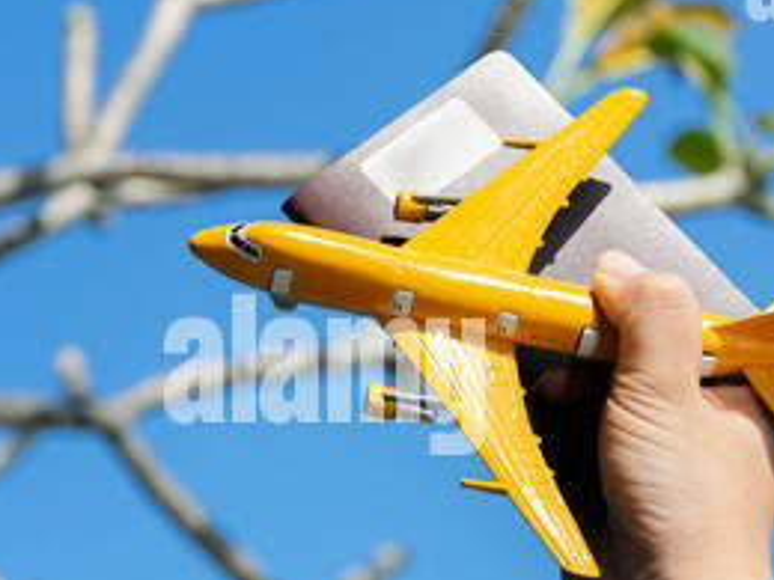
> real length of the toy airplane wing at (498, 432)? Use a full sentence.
The length of the toy airplane wing at (498, 432) is about 3.4 inches.
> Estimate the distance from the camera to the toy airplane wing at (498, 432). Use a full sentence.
The image puts the toy airplane wing at (498, 432) at a depth of 22.2 inches.
